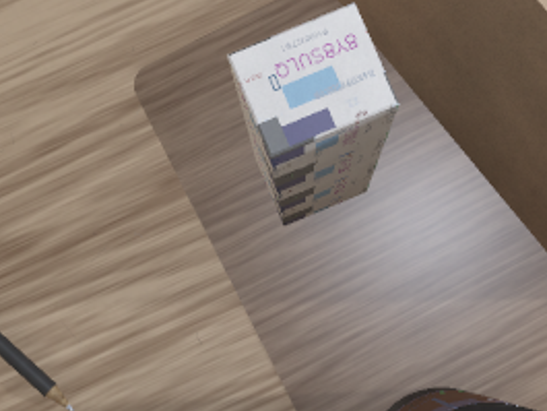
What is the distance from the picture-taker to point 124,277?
559mm

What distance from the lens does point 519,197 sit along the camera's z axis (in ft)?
1.731

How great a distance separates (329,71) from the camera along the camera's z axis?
35.8cm

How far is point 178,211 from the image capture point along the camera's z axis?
22.15 inches

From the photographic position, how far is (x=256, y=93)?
0.358m

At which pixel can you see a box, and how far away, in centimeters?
[314, 110], 35.6 centimeters
